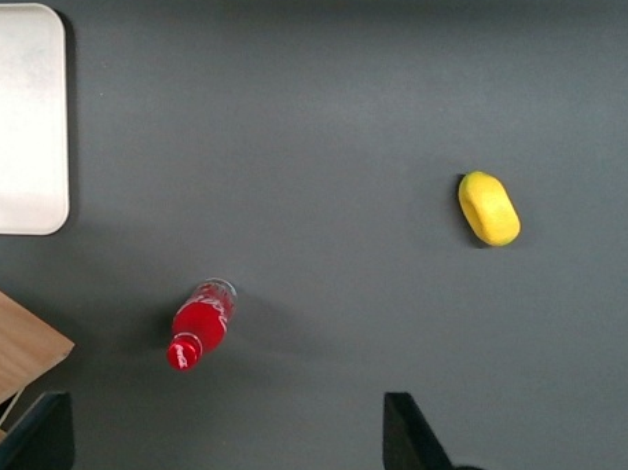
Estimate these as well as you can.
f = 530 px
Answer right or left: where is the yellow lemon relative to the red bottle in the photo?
right
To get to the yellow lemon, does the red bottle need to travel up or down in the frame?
up
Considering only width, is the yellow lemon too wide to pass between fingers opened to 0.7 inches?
Yes.
